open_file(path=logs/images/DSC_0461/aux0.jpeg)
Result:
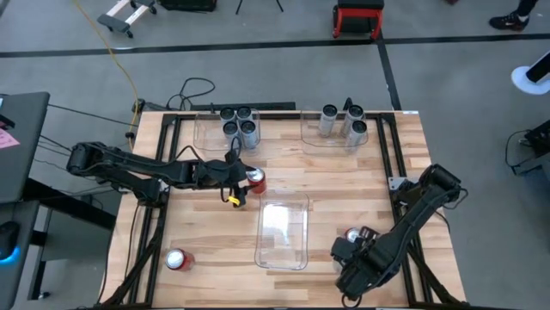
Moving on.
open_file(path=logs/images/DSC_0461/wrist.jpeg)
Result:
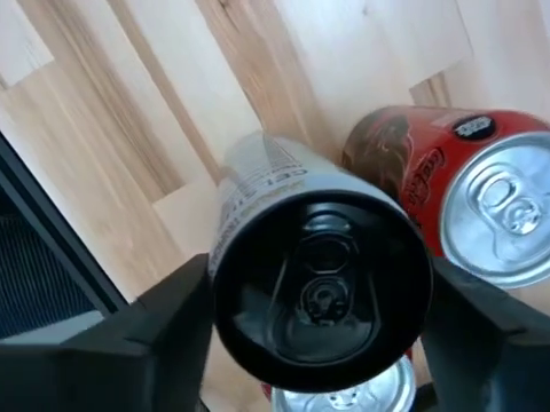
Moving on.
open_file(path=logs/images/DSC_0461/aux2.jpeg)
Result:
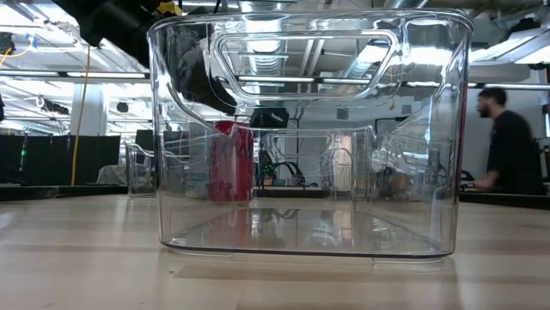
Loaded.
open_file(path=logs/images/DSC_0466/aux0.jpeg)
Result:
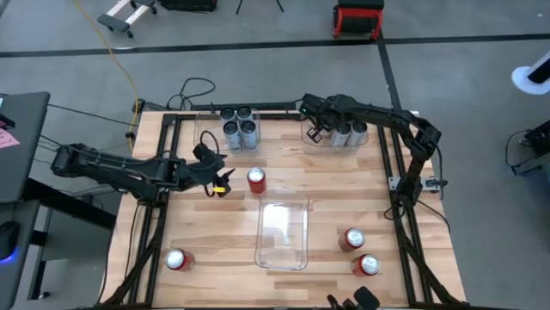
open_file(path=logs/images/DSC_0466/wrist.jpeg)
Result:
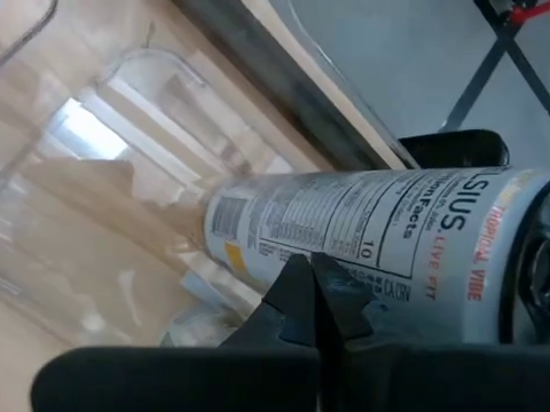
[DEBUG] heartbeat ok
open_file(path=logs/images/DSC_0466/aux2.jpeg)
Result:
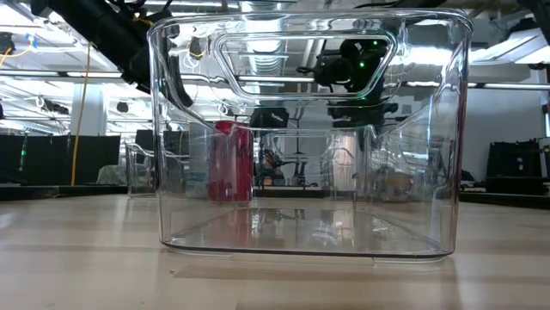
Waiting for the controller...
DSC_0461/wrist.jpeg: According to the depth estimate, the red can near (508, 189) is 12.2 cm from the camera.
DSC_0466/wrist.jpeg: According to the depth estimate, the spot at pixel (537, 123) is 167.4 cm from the camera.
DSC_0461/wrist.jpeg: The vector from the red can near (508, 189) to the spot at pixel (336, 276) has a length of 7.3 cm.
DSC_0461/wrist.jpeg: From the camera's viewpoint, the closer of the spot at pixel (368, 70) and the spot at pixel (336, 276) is the spot at pixel (336, 276).
